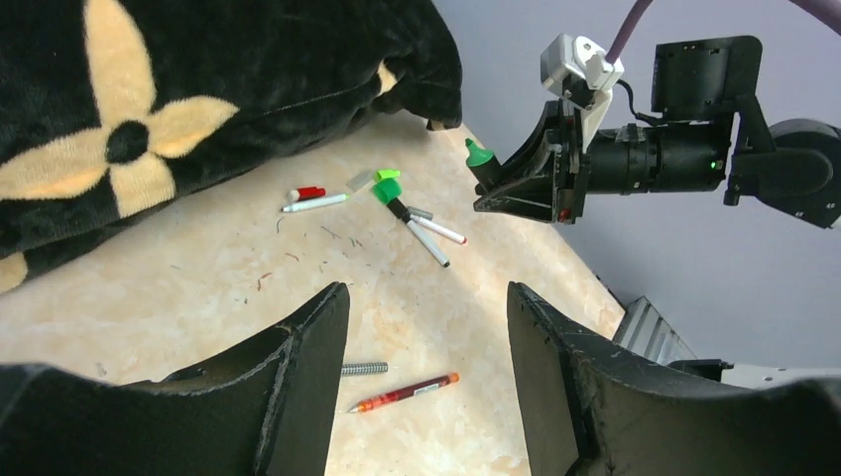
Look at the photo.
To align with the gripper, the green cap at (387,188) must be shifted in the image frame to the right.
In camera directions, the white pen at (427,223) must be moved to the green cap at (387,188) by 49 mm to the left, 42 mm up and 17 mm back.
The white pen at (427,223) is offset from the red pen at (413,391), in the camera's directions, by 14 mm to the right, 161 mm up and 140 mm forward.
